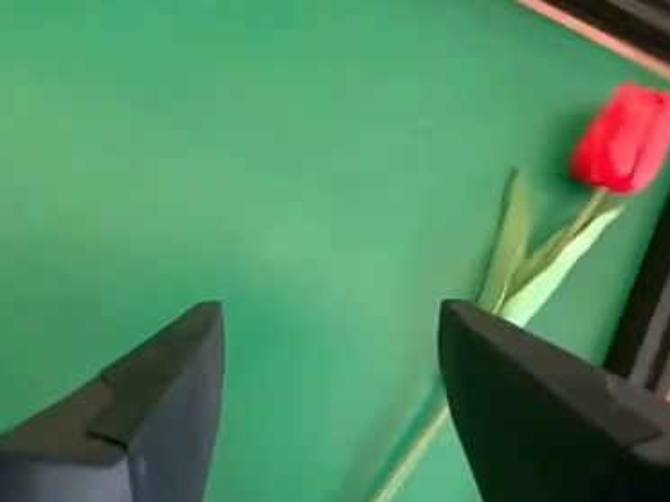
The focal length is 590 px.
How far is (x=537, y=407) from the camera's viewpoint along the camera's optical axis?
0.08 metres

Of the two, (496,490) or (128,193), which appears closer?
(496,490)

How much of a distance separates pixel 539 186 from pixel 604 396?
0.734 feet

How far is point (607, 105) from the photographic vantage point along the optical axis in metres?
0.29

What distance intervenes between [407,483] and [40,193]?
204 millimetres

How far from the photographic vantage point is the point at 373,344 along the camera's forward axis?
26.4cm

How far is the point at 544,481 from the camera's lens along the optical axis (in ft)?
0.25

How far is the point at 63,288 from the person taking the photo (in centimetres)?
23.8

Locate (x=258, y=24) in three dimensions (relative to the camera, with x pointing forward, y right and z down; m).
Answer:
(0.263, -0.035, -0.104)

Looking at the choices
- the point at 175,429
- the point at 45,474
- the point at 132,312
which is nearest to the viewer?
the point at 45,474

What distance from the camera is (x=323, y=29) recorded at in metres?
0.27

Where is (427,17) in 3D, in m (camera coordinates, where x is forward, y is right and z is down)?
(0.280, 0.043, -0.111)

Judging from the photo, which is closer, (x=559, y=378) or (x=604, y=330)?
(x=559, y=378)

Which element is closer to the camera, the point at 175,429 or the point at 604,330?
the point at 175,429

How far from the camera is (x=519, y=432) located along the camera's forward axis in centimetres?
8.1

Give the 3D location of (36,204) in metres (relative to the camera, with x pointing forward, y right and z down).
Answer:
(0.238, -0.128, -0.020)

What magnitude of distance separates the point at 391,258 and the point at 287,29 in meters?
0.12

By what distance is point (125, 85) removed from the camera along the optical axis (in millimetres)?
249

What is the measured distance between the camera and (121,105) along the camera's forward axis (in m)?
0.25

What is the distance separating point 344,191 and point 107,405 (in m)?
0.21

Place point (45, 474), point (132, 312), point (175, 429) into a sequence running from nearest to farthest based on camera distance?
point (45, 474), point (175, 429), point (132, 312)

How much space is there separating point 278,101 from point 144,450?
8.70 inches
